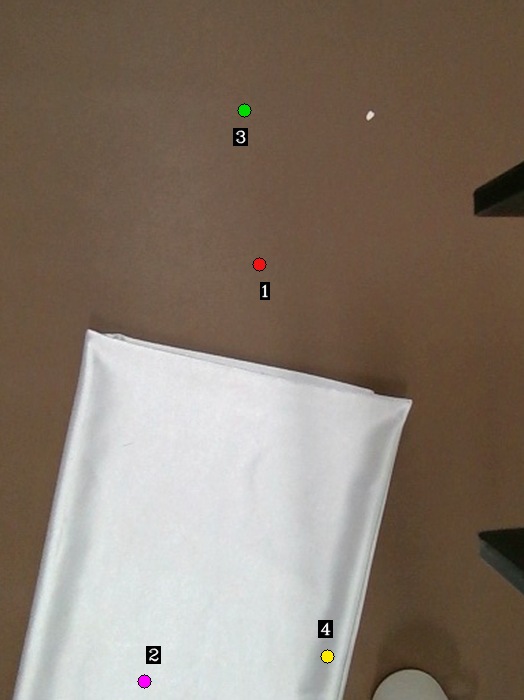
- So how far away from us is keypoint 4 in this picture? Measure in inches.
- I'd estimate 23.2 inches.
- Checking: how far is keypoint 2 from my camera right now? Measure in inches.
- Close to 23.0 inches.
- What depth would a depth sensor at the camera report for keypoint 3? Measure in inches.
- It's roughly 22.0 inches from the lens.
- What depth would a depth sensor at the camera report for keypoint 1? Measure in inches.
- Keypoint 1 sits about 22.4 inches away.
